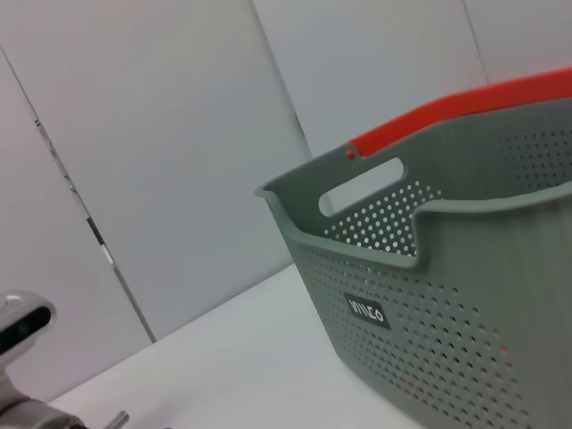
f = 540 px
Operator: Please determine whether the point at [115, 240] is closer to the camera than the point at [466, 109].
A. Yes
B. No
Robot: B
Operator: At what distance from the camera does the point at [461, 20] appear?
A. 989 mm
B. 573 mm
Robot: B
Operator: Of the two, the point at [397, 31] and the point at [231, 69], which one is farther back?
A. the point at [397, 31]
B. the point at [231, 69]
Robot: B
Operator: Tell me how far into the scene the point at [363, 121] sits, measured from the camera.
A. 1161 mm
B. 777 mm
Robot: B
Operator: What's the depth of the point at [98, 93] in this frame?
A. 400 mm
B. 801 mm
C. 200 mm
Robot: B
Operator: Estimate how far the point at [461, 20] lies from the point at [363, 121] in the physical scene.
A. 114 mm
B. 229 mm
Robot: B
